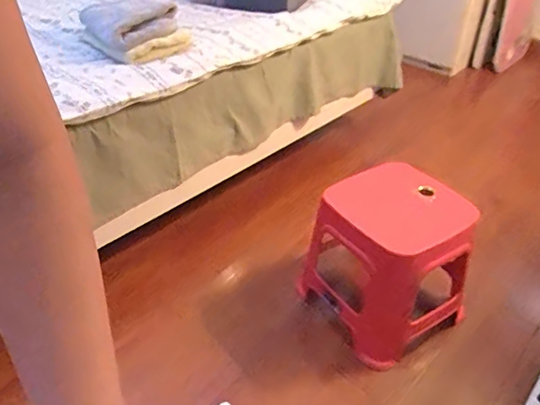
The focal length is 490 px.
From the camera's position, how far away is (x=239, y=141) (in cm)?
122.1

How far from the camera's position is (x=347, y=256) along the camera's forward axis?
0.960 metres

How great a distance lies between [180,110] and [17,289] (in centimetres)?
79.4

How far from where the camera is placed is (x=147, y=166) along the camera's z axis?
39.54 inches

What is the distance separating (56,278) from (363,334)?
2.652 ft

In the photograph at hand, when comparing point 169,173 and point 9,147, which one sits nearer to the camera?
point 9,147

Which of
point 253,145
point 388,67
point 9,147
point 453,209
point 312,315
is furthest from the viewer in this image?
point 388,67

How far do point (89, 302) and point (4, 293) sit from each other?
0.047m

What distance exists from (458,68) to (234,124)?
1.524 m

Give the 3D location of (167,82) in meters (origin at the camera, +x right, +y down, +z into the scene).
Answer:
(-0.204, -0.239, 0.976)

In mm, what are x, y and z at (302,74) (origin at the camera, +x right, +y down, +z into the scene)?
(87, -344, 1320)

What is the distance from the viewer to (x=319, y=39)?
4.268 feet

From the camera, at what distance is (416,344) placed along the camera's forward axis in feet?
3.212

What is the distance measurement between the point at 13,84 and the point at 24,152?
3.8 cm

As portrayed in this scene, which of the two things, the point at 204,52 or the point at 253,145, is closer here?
the point at 204,52

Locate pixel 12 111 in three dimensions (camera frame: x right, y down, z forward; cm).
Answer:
(-14.3, -5.1, 27.4)

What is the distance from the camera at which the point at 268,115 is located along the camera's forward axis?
1.237m

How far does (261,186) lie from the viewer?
1.731m

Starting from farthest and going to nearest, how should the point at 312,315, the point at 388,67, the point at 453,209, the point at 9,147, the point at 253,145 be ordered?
the point at 388,67 → the point at 253,145 → the point at 312,315 → the point at 453,209 → the point at 9,147

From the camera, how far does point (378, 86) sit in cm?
163.5

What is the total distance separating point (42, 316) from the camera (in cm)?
28.3

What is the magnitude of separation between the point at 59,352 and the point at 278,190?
142.6cm
